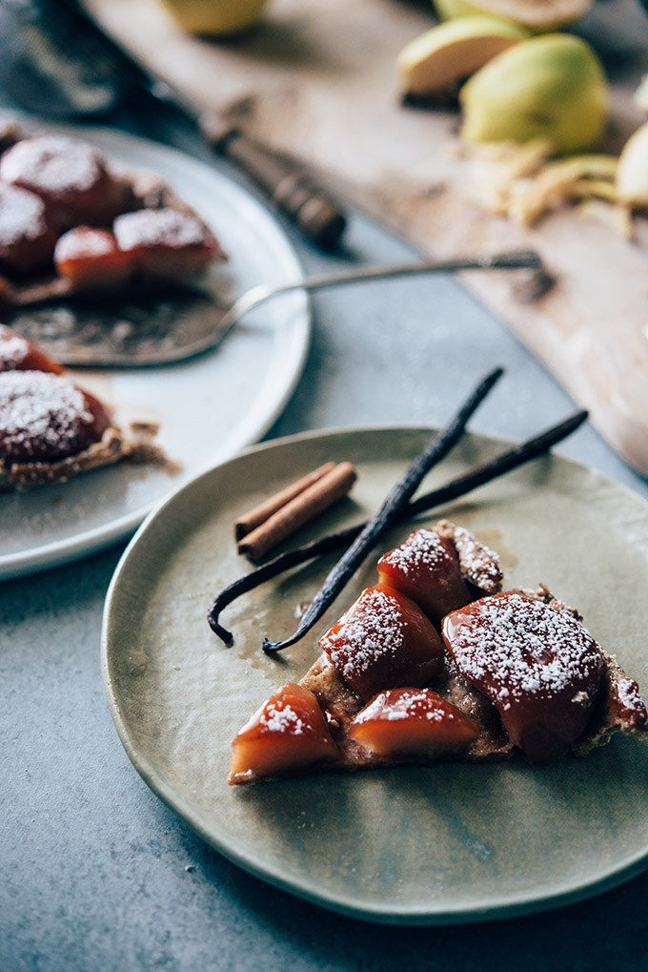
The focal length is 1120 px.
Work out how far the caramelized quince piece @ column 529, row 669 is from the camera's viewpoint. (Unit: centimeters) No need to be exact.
34 cm
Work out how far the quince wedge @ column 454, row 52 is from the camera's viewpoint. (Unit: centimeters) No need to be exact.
56 cm
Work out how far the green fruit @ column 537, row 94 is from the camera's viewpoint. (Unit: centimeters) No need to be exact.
52 cm
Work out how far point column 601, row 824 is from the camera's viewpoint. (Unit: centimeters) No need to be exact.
33 cm
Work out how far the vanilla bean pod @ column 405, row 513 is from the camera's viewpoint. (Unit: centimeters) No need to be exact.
40 cm
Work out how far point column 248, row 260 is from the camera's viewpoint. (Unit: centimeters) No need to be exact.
52 cm
